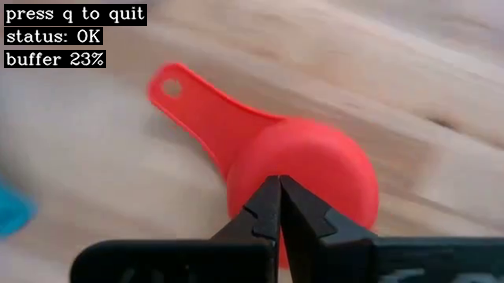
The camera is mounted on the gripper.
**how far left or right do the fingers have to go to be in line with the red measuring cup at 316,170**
1.9 cm right

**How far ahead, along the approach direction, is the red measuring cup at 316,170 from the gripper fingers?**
2.0 cm

